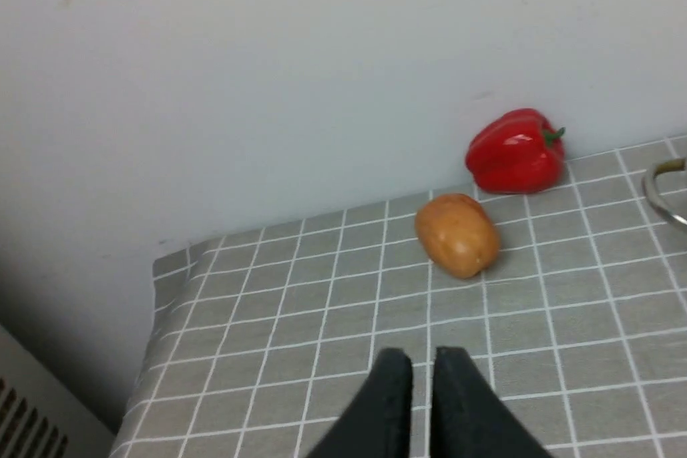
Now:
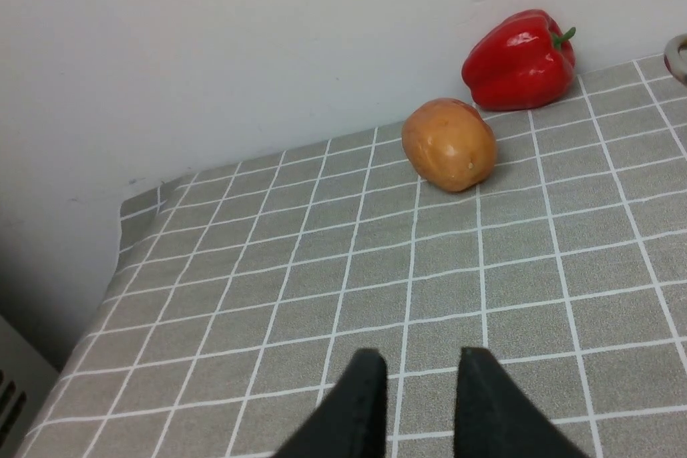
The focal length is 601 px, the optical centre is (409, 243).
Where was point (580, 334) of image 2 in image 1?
[576, 426]
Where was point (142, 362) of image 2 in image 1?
[194, 431]
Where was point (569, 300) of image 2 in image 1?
[566, 393]
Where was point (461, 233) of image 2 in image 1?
[471, 319]
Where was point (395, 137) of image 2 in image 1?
[405, 213]
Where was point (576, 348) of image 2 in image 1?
[573, 440]
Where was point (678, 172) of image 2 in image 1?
[656, 272]
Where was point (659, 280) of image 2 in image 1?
[641, 379]
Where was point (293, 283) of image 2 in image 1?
[324, 360]
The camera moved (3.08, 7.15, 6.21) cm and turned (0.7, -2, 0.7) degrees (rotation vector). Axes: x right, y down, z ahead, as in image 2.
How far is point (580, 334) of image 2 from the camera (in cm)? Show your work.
In image 1: (576, 426)
Lens distortion: small
Corrected for the turn = (576, 426) rotated by (-0.7, 2, -0.7) degrees = (602, 434)
Shift in y = 434 − 334 = 100 px
Pixels from centre = 434 − 243 = 191 px
Depth = (focal length × move down − pixels from centre × move ahead) / shift = (601 × 7.15 − 191 × 6.21) / 100 = (4297.15 − 1186.11) / 100 = 3111.04 / 100 = 31.1 cm
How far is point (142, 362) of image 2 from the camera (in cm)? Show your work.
In image 1: (194, 431)
Lens distortion: small
Corrected for the turn = (194, 431) rotated by (-0.7, 2, -0.7) degrees = (219, 439)
Shift in x = 219 − 142 = 77 px
Pixels from centre = 219 − 409 = -190 px
Depth = (focal length × move right − pixels from centre × move ahead) / shift = (601 × 3.08 − (-190) × 6.21) / 77 = (1851.08 − (-1179.9)) / 77 = 3030.98 / 77 = 39.4 cm
